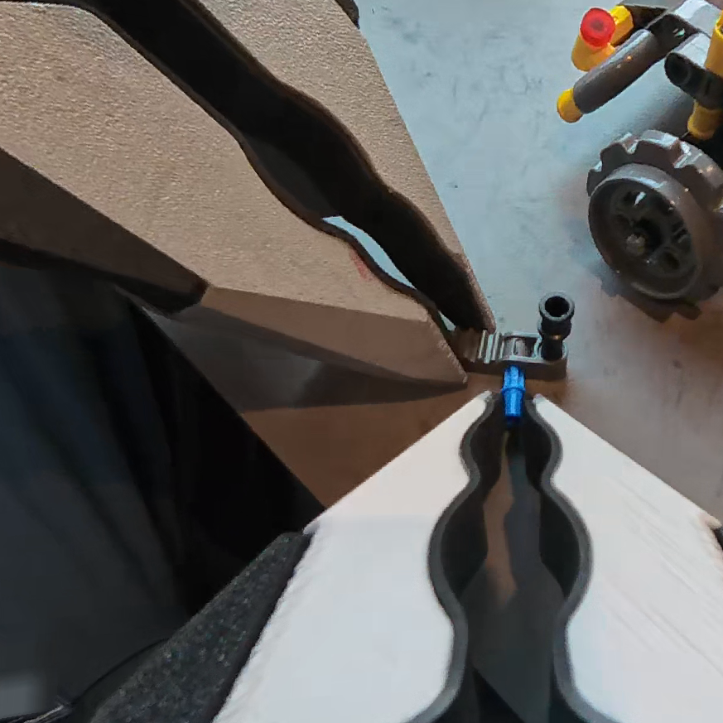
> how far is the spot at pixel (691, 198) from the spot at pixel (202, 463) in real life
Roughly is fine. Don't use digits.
fifteen centimetres
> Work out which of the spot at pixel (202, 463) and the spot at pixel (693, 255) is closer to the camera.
the spot at pixel (693, 255)
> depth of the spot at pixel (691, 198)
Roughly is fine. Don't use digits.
thirteen centimetres
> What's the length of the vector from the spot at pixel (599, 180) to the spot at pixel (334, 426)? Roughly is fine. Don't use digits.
eight centimetres
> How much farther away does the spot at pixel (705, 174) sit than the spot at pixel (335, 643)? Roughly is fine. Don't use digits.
five centimetres
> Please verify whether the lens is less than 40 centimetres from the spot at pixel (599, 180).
yes
